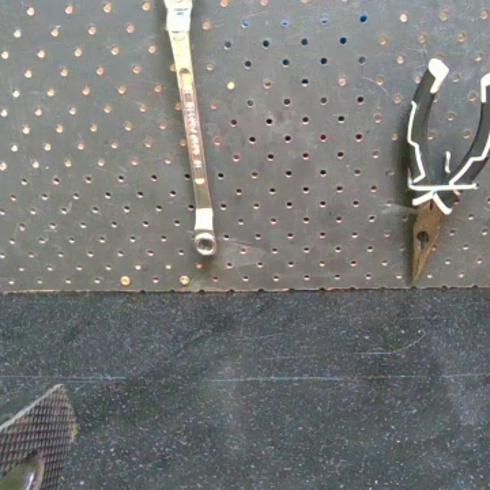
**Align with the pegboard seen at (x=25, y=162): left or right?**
left

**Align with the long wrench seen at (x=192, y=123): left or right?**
left

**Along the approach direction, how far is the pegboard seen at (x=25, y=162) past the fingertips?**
approximately 24.6 cm

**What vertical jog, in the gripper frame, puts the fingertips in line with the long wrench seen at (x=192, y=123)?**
up 1.4 cm

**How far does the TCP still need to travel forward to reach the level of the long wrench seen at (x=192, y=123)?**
approximately 23.7 cm

